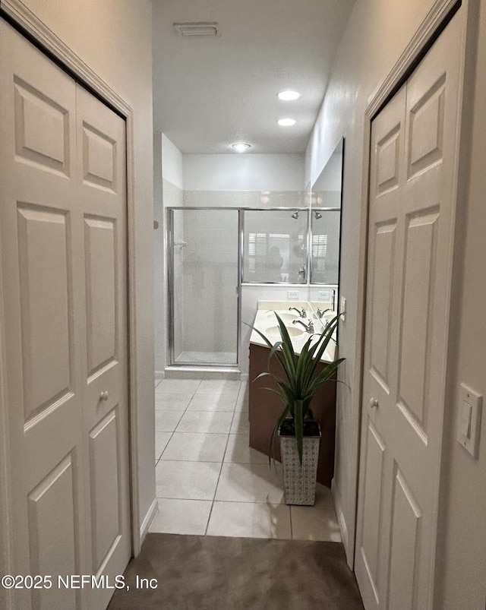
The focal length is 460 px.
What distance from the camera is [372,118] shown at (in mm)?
1856

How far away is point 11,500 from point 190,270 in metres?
4.23

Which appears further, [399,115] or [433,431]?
[399,115]

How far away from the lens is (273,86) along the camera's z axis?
3295 millimetres

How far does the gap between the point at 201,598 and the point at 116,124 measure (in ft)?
6.39

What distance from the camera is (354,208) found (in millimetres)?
2193

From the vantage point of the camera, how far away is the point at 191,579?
79.0 inches

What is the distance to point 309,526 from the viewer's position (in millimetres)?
2428

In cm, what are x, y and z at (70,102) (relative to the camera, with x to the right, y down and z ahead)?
(-54, -63, 144)

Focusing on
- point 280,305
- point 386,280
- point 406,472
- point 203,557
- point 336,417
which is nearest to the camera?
point 406,472

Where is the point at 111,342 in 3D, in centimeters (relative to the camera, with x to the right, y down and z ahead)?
(-52, 15, 183)

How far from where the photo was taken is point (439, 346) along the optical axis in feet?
3.57

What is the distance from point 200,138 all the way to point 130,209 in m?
3.19

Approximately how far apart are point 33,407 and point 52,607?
62cm

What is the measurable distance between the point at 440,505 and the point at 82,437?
3.71 feet

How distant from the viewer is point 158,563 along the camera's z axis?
2.11 metres

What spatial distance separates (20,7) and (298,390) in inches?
79.8

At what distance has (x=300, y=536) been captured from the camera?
7.64 ft

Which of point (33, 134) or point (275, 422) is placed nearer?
point (33, 134)

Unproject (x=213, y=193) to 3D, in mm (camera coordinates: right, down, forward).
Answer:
(-355, -1357, 5637)

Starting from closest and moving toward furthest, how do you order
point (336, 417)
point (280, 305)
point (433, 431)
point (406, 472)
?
point (433, 431) < point (406, 472) < point (336, 417) < point (280, 305)

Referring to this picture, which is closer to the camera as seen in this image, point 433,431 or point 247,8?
point 433,431

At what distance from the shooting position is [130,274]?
200 centimetres
